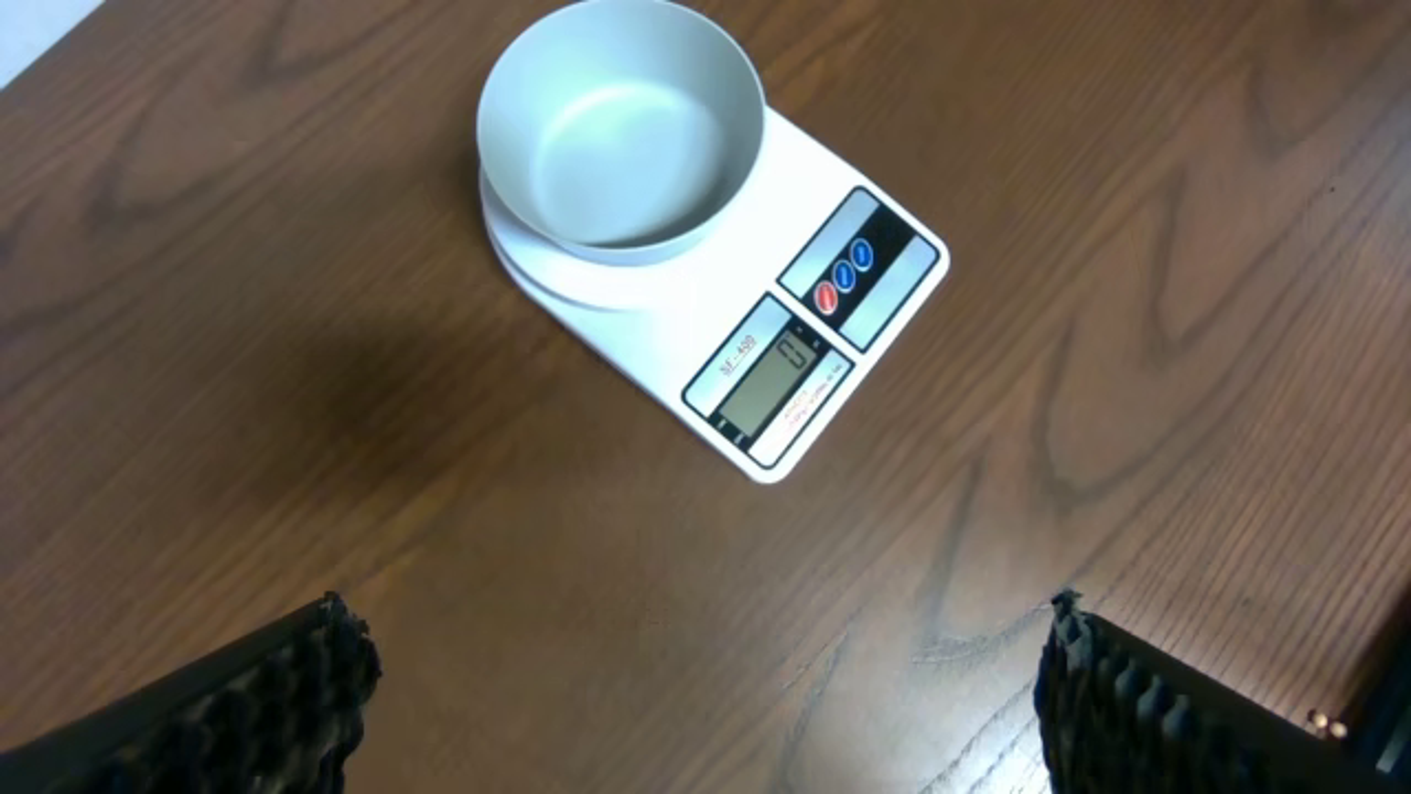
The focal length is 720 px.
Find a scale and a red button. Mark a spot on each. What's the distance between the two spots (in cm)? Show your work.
Scale: at (746, 327), depth ≈ 34.2 cm
Red button: at (825, 294), depth ≈ 34.9 cm
Difference across the image ≈ 4.2 cm
Depth difference = 34.9 - 34.2 = 0.7 cm
Total distance = √(difference across the image² + depth difference²) = √(4.2² + 0.7²) = 4.3 cm
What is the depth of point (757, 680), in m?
0.33
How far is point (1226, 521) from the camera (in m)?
0.34
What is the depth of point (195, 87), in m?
0.39
